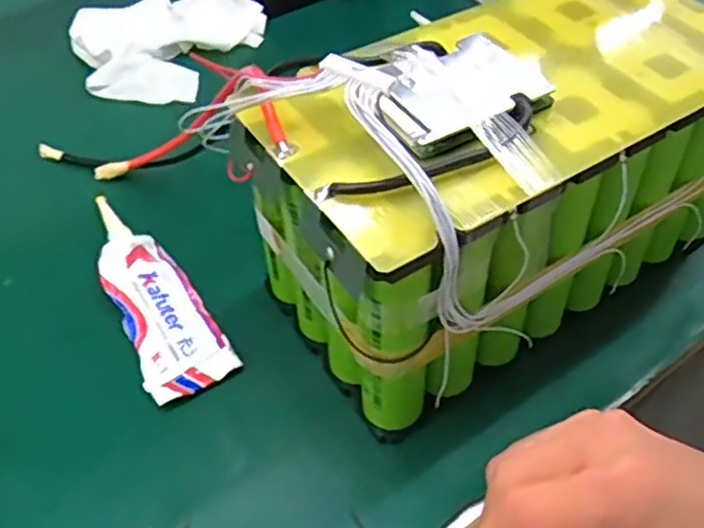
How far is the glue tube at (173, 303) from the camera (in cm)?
43.4
